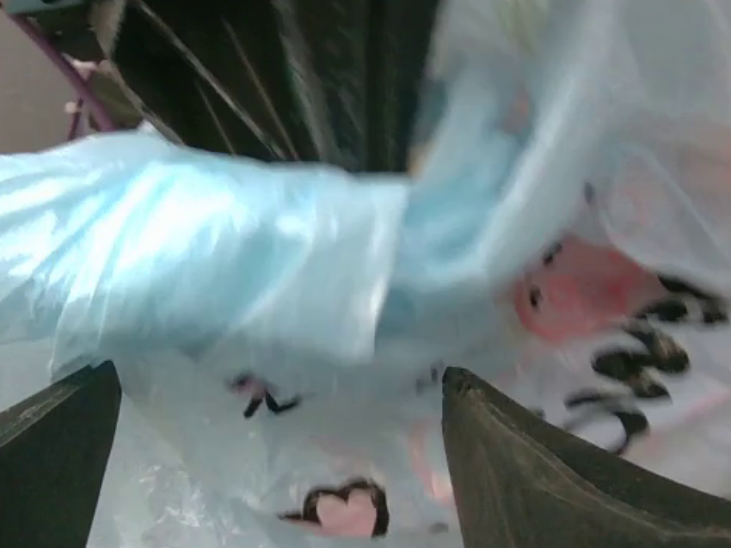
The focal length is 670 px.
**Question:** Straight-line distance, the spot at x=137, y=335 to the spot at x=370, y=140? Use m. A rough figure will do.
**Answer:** It's about 0.06 meters.

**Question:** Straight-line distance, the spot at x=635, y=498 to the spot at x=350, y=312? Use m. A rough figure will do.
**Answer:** It's about 0.05 meters.

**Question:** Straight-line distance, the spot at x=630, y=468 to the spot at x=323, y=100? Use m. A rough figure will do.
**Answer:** It's about 0.07 meters.

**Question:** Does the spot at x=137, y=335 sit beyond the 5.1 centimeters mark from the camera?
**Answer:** yep

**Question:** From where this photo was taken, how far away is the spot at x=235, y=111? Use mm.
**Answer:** 129 millimeters, roughly.

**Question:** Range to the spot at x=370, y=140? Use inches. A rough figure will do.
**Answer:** Somewhere near 5 inches.

